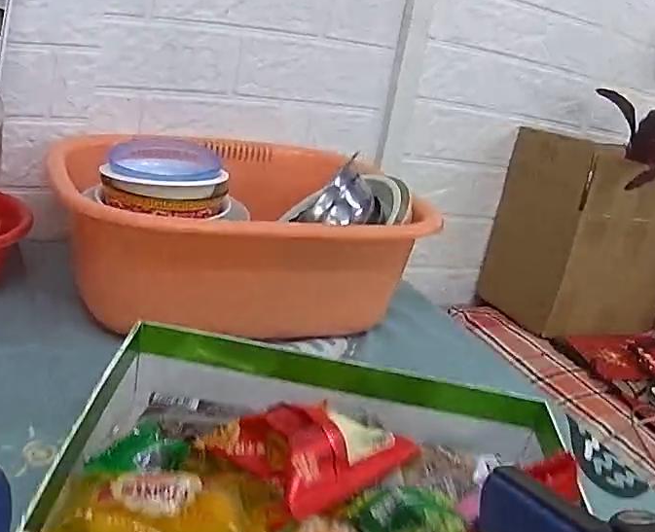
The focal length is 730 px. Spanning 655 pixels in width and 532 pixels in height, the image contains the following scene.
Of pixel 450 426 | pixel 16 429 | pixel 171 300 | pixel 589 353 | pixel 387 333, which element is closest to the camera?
pixel 16 429

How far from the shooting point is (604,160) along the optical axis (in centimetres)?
84.1

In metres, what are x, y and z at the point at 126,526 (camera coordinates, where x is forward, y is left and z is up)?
(0.294, 0.087, -0.114)

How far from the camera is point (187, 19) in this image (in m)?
0.700

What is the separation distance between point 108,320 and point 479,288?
23.79 inches

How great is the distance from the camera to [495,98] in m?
0.916

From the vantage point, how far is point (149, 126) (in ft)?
2.392

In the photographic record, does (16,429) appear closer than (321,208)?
Yes

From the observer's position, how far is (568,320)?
0.925 meters

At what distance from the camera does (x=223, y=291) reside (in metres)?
0.550

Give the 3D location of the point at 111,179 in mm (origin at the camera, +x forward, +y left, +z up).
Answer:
(577, 176, 73)

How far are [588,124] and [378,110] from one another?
364 millimetres

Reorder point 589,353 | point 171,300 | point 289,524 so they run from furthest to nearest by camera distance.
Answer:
1. point 589,353
2. point 171,300
3. point 289,524

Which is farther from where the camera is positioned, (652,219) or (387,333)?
(652,219)

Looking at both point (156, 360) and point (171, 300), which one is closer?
point (156, 360)

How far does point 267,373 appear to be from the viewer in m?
0.461

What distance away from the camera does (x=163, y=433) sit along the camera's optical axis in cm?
39.7

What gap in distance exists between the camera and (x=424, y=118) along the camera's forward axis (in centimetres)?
87.9

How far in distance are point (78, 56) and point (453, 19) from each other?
44.3 cm

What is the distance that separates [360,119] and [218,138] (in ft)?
0.576

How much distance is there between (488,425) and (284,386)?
13.8cm

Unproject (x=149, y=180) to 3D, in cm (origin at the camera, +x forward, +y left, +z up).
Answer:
(56.8, 14.2, 6.9)

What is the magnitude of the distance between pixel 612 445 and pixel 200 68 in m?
0.583
